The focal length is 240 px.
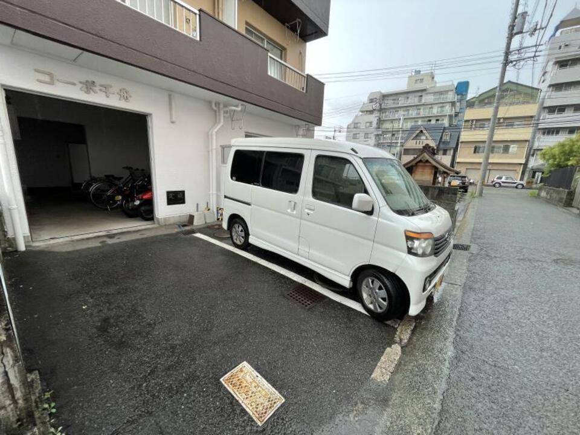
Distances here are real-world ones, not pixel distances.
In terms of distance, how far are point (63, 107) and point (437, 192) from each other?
13.2 meters

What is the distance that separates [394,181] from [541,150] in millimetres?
41363

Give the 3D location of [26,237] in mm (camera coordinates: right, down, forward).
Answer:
(-5006, 384, 4637)

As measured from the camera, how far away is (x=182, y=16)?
18.3 feet

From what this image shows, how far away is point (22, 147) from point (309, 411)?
1429 centimetres

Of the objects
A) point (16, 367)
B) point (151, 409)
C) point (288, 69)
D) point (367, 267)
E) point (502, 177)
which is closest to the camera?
point (16, 367)

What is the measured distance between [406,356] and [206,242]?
14.0 ft

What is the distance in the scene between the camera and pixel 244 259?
4555mm

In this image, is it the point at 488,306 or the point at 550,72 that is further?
the point at 550,72

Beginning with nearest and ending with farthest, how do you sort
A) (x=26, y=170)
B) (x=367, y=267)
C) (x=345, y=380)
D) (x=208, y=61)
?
(x=345, y=380) < (x=367, y=267) < (x=208, y=61) < (x=26, y=170)

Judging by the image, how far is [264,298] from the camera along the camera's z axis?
3.37 meters

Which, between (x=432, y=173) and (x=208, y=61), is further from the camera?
(x=432, y=173)

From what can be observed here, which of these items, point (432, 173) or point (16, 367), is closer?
point (16, 367)

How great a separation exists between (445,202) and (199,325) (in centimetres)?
653

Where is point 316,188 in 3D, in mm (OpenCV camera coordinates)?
(373, -407, 3467)

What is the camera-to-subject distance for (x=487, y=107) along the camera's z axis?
34156mm

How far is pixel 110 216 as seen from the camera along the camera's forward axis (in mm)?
7148

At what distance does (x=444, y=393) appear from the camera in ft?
6.84

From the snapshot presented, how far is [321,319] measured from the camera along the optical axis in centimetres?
297

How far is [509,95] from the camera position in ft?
117

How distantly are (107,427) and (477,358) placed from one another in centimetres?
327

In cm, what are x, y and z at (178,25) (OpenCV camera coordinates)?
(-256, -440, 561)

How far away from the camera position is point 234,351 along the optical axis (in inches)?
95.3
